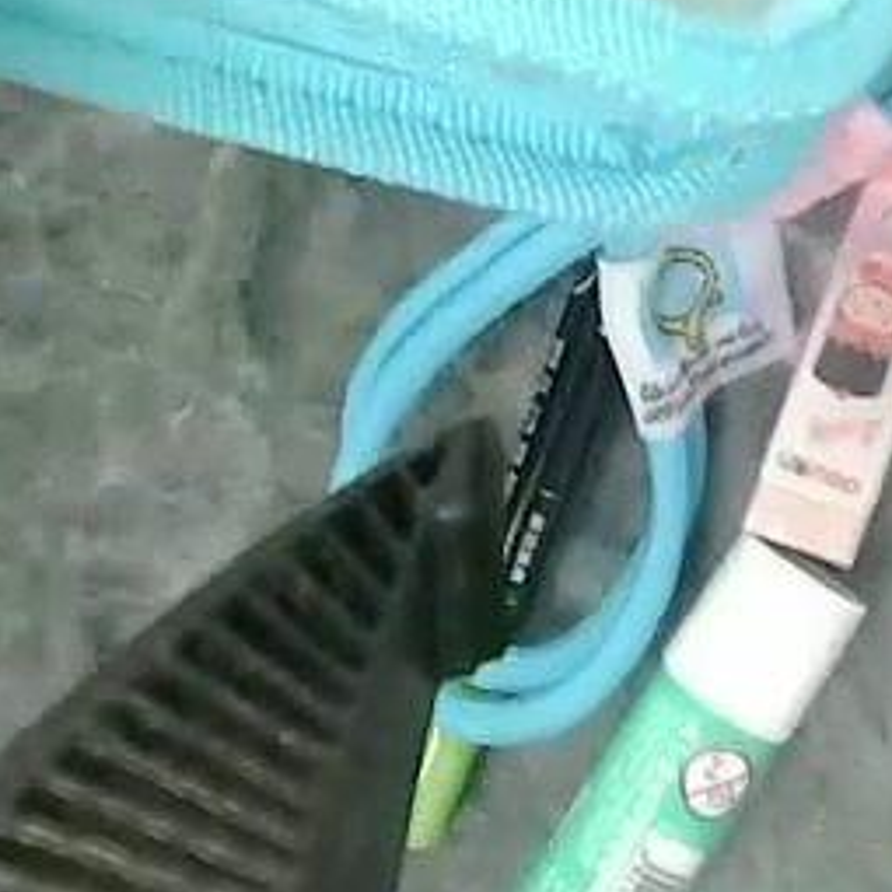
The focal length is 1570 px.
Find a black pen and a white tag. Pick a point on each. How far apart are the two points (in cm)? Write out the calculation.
Black pen: at (540, 452), depth ≈ 22.4 cm
White tag: at (690, 323), depth ≈ 22.6 cm
Gap across the image ≈ 2.8 cm
Depth gap = 22.6 − 22.4 = 0.2 cm
Total distance = √(gap across the image² + depth gap²) = √(2.8² + 0.2²) = 2.8 cm
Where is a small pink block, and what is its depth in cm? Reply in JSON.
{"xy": [865, 302], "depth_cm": 21.9}
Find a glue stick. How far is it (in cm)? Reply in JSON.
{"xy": [655, 802], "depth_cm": 20.7}
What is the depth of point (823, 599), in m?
0.21
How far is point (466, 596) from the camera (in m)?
0.12
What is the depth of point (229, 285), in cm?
22.6
